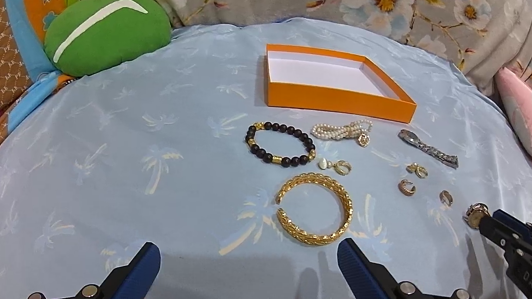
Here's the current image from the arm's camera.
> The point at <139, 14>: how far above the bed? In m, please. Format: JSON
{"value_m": 0.11}
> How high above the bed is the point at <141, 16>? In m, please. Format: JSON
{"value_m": 0.10}
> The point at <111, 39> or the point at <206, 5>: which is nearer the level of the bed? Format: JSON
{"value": "point at <111, 39>"}
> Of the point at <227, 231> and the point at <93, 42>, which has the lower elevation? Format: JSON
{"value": "point at <227, 231>"}
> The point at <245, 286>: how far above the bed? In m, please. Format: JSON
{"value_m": 0.00}
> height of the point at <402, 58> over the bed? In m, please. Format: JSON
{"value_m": 0.04}
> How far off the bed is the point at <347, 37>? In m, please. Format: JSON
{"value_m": 0.05}
